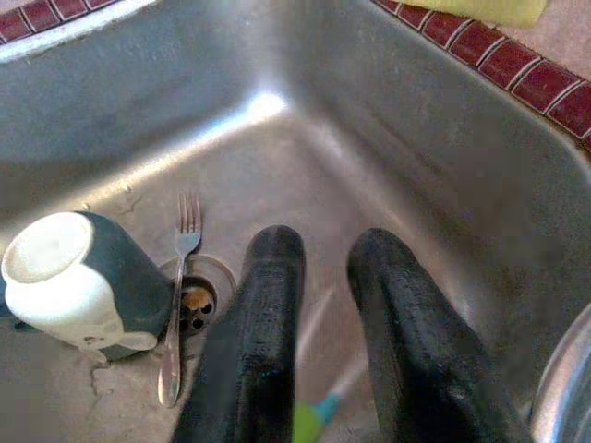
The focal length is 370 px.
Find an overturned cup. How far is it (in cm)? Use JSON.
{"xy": [69, 282], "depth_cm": 20.9}
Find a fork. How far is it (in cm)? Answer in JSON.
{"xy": [174, 305], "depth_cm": 29.3}
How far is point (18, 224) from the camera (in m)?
0.309
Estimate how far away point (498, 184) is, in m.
0.208
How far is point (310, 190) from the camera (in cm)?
33.2
